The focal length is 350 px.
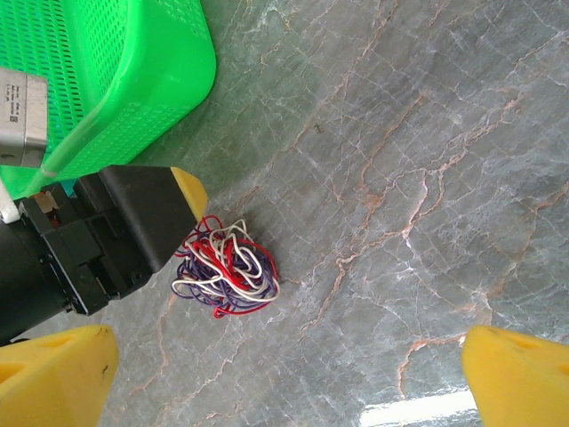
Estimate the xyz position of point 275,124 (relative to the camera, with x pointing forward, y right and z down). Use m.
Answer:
(0.257, -0.010, -0.063)

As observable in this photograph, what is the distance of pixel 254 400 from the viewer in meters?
0.276

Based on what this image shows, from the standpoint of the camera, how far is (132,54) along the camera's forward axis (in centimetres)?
19.6

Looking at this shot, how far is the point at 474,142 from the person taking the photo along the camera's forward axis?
0.182 metres

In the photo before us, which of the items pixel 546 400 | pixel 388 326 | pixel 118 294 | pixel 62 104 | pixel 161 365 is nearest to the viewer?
pixel 546 400

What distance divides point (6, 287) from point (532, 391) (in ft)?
0.629

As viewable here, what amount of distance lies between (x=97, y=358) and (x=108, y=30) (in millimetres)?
404

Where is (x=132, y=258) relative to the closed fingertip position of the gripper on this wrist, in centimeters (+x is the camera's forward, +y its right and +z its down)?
(8.3, -8.0, -1.1)

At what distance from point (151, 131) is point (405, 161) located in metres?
0.215

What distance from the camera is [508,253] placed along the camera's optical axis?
0.571ft

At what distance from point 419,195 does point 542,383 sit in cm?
14.2

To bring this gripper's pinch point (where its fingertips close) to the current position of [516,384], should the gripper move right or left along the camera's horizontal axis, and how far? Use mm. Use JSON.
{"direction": "right", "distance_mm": 48}

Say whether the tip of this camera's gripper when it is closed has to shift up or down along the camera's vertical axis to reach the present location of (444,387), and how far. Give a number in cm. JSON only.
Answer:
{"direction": "down", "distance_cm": 6.4}

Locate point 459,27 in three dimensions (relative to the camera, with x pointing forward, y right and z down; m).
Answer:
(0.184, 0.092, -0.098)

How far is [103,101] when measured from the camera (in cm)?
21.2

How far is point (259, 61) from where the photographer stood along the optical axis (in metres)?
0.264

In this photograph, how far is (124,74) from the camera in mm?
200

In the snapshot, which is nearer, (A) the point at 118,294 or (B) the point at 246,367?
(A) the point at 118,294

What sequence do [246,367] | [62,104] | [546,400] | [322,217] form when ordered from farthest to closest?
1. [62,104]
2. [246,367]
3. [322,217]
4. [546,400]

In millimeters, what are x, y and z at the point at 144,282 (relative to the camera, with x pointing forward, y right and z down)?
(179, -74, 37)

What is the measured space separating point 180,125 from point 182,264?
13.5cm

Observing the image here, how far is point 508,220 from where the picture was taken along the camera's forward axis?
174 mm

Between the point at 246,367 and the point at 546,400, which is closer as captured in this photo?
the point at 546,400

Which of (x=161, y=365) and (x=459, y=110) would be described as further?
(x=161, y=365)

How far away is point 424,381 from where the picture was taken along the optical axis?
0.653 ft

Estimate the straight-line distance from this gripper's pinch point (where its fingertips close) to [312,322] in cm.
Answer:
15.6

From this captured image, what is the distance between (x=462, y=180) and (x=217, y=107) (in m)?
0.200
